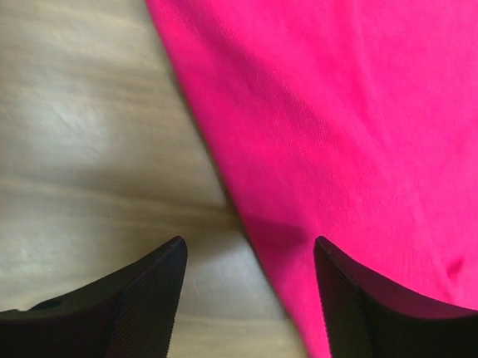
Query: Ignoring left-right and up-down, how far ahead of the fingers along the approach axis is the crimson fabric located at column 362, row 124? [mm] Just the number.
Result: 51
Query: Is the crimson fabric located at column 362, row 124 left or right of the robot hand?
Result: right
